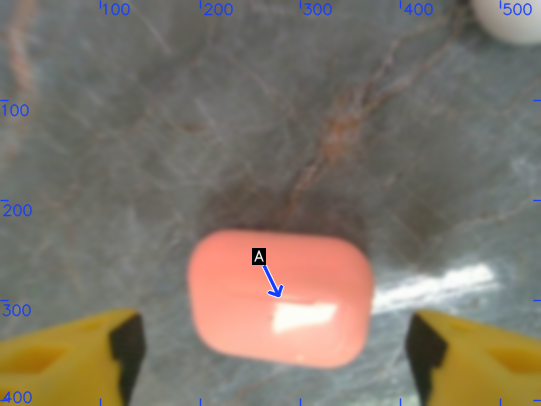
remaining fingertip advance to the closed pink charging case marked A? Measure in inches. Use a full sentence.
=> Moving straight along its axis, the tool tip reaches the level of the closed pink charging case marked A after 0.3 inches.
